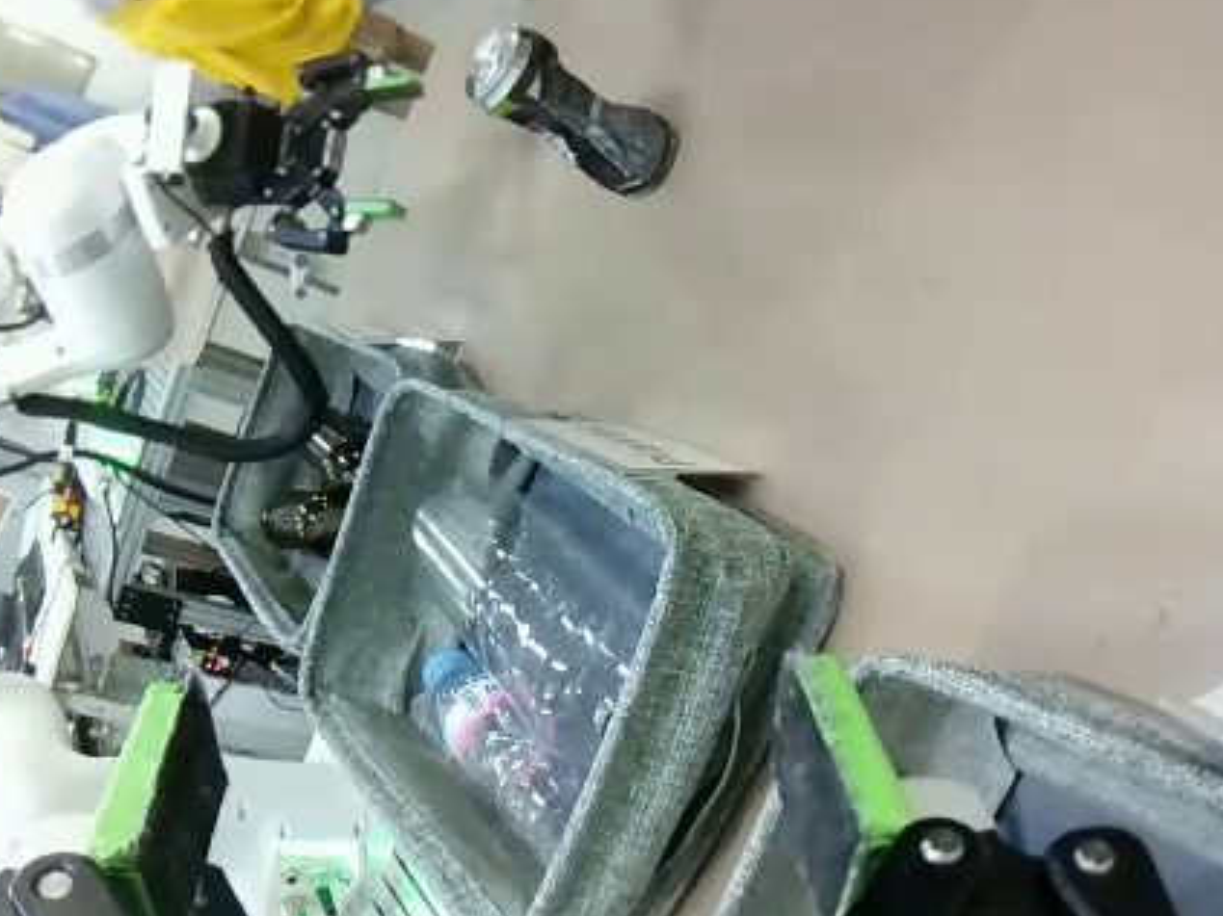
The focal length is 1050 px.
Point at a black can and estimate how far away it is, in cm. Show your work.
Pixel: (568, 114)
Edge pixels: (479, 50), (665, 171)
Size in pixels = √((665 - 479)² + (171 - 50)²) = 222 px
Actual size ≈ 13.9 cm
Distance = focal length · actual size / size in pixels = 1050 · 13.9 / 222 = 65.7 cm
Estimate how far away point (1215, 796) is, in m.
0.203
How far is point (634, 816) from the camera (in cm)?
41.0
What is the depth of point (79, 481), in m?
2.502
